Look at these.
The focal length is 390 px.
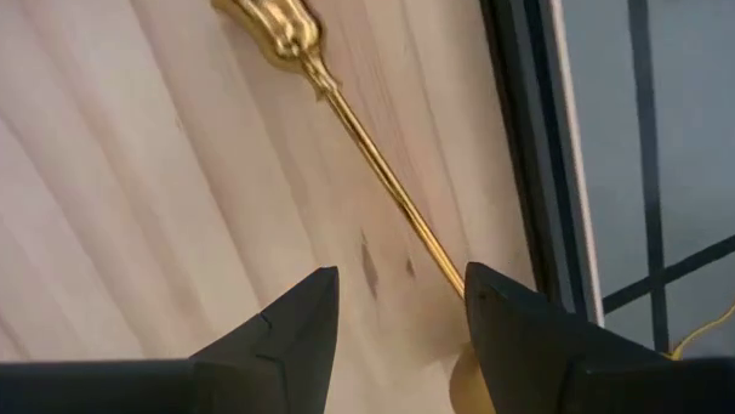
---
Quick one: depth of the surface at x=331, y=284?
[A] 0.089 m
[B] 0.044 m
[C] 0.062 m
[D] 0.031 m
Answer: [A] 0.089 m
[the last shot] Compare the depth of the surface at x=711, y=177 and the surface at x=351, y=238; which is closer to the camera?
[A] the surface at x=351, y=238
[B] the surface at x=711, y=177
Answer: [A] the surface at x=351, y=238
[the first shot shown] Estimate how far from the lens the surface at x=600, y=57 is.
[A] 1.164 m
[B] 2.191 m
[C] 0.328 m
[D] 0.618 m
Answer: [A] 1.164 m
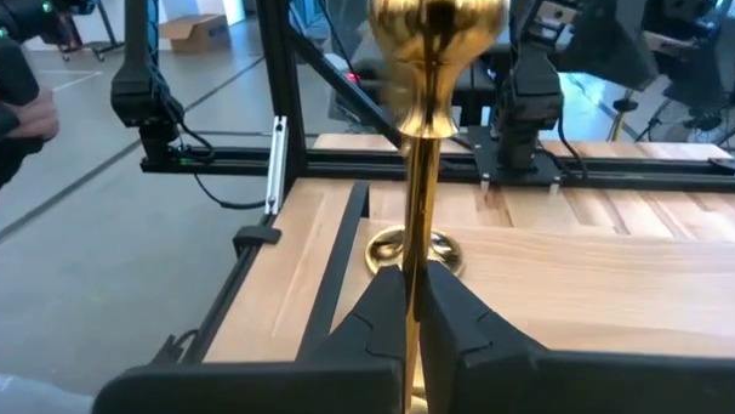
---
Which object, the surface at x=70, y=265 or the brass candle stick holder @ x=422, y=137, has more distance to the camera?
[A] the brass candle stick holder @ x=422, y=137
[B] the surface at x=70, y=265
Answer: [B] the surface at x=70, y=265
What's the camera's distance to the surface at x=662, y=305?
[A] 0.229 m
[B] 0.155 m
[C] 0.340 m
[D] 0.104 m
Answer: [A] 0.229 m
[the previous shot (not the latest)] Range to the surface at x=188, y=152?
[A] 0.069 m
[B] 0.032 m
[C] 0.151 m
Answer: [C] 0.151 m
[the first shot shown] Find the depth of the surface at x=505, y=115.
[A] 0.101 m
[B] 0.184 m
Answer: [B] 0.184 m
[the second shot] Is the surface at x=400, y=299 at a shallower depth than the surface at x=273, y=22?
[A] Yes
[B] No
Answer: [A] Yes
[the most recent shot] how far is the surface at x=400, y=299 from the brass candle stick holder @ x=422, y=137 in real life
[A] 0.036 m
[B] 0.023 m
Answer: [A] 0.036 m
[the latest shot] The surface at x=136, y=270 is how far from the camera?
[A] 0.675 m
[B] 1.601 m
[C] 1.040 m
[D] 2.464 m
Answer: [B] 1.601 m
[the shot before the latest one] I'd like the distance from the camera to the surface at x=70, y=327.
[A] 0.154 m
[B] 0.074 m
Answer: [A] 0.154 m
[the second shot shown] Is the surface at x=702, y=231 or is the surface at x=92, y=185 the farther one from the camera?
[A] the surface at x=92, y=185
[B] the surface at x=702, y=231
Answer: [A] the surface at x=92, y=185
